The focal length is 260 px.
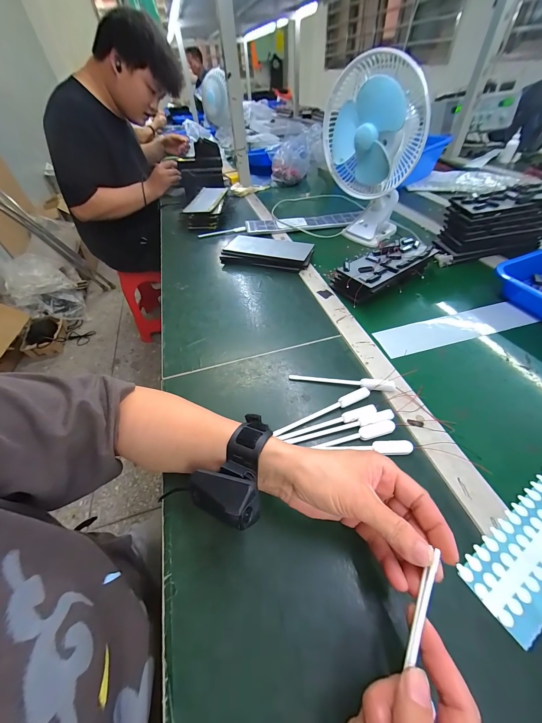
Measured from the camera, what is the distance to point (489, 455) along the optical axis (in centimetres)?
30.5

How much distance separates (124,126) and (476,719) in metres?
1.463

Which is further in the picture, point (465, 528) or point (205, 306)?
point (205, 306)

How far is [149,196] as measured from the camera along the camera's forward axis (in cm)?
96.6

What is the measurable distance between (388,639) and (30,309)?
2.024m

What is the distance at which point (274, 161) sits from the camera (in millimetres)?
1019

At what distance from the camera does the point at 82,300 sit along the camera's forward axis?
1.666 m

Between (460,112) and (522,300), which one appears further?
(460,112)

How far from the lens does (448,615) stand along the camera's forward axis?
221 mm

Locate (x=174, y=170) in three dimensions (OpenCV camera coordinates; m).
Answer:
(-0.340, -0.673, 0.929)

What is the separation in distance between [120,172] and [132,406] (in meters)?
1.049

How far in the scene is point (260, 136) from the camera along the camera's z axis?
1555mm

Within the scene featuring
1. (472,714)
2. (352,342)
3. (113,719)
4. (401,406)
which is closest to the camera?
(472,714)

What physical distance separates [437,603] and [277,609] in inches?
5.43

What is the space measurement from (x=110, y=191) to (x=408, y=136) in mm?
931

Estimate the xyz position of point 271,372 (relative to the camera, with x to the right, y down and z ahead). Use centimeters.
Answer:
(0.0, 1.7, 39.8)

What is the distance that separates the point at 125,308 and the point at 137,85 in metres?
1.065

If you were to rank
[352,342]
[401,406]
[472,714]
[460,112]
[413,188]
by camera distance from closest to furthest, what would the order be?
[472,714] → [401,406] → [352,342] → [413,188] → [460,112]

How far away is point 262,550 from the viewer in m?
0.258

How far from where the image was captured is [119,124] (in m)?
0.931

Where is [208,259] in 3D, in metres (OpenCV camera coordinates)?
(-0.156, -0.252, 0.654)

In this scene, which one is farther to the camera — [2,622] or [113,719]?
[113,719]

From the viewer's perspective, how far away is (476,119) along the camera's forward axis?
106.8 cm
